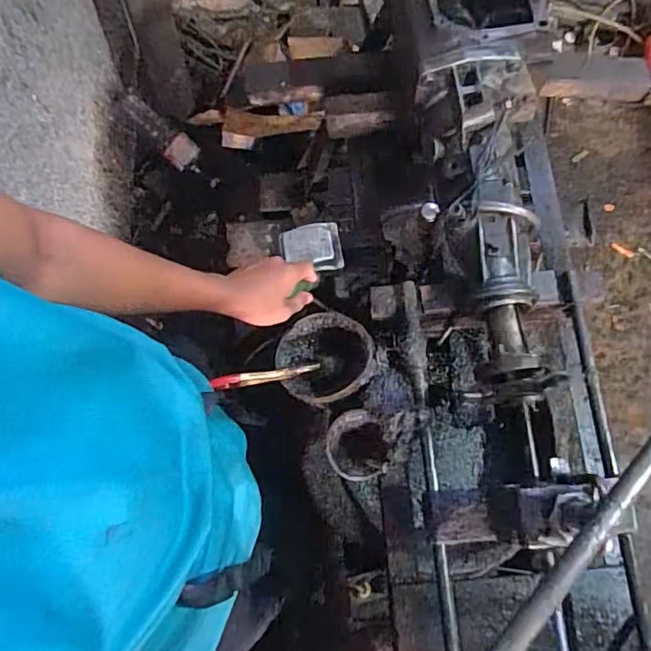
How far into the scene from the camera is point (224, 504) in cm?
48.0

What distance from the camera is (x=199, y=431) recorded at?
437 mm

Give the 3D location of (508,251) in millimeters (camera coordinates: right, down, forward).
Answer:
(215, -87, 636)

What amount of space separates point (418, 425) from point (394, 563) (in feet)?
0.591

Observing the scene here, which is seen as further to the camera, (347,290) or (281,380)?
(347,290)

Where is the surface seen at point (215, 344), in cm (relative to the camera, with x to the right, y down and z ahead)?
(-27.0, 4.8, 132.9)

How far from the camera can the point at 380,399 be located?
668mm

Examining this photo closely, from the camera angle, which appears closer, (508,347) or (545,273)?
(508,347)

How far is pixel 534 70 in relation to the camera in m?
0.735

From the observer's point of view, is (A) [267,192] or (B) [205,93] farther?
(B) [205,93]

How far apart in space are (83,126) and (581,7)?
4.776 feet

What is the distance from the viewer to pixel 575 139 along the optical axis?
1.546 m

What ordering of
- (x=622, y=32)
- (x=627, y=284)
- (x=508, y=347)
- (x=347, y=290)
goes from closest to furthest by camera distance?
1. (x=508, y=347)
2. (x=347, y=290)
3. (x=627, y=284)
4. (x=622, y=32)

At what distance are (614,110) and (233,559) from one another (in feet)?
5.340

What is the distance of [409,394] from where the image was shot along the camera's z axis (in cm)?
66.0

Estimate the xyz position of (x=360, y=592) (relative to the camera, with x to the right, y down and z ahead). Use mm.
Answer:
(77, 583, 1179)

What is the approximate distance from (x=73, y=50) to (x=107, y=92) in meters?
0.219

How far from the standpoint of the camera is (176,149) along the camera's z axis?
5.019 ft

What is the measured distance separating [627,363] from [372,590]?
0.830 meters

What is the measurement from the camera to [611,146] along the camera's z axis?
1.536 metres

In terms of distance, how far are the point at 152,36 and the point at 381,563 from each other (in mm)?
1479

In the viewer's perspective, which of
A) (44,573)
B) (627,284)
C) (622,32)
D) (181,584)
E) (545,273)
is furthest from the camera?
(622,32)

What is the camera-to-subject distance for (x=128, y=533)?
1.142 feet
